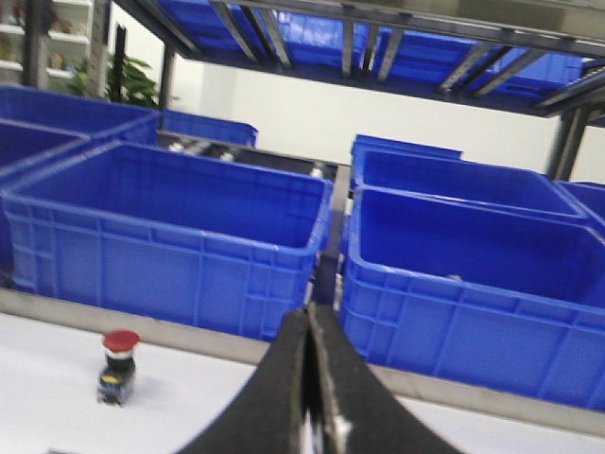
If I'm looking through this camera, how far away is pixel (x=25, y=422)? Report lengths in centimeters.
46
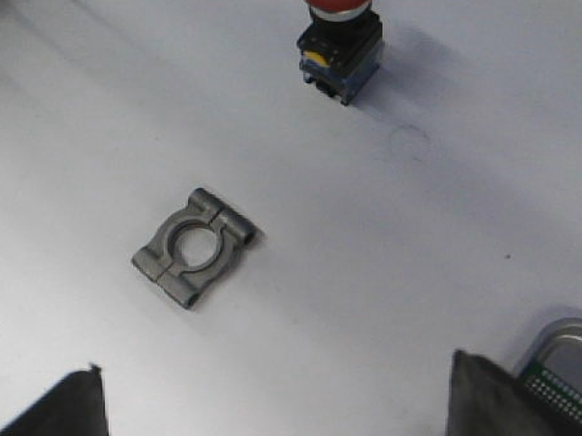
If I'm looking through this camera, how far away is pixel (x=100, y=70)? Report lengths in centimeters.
35
